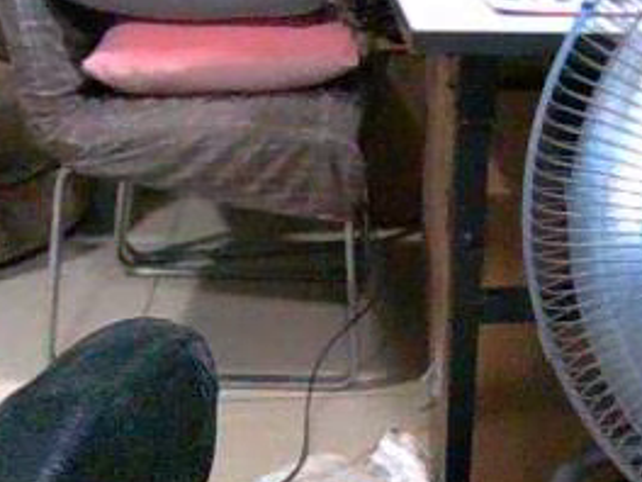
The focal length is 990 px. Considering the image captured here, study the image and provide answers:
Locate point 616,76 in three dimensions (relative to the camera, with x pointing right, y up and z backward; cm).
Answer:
(18.0, 10.0, -58.5)

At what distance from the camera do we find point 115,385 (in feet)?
0.277

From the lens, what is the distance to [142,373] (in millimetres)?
88

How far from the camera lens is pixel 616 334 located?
598 millimetres

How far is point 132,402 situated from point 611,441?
1.948ft

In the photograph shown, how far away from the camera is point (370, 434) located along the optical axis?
4.459ft

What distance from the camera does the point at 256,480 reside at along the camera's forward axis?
1.300 metres

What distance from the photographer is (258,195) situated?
1.375m

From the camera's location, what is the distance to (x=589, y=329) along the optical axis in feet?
1.995

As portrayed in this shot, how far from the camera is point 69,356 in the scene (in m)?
0.092

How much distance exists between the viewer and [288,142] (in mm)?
1342

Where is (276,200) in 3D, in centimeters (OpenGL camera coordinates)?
(-5.9, 5.3, -137.5)

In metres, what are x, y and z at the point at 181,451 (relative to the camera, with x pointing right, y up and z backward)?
(-0.013, -0.020, -0.095)
